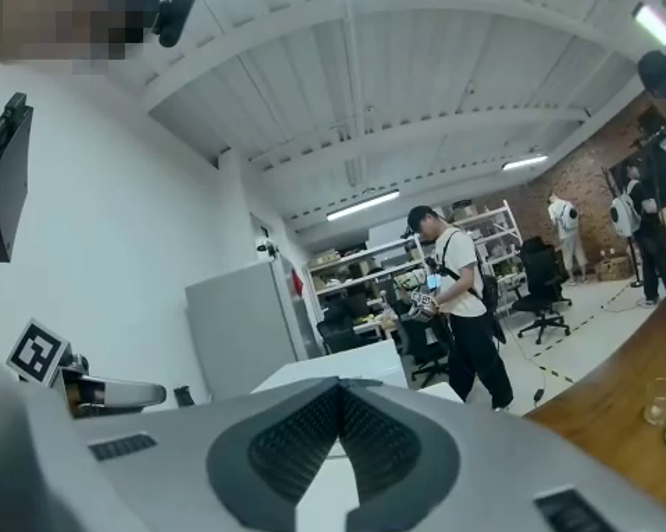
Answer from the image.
Point x=473, y=168 sits 3.47 m from the camera.
The Euclidean distance from point x=517, y=316 to point x=203, y=368 measures 4.16 m.
From the lens, point x=203, y=368 is about 0.98 m away.
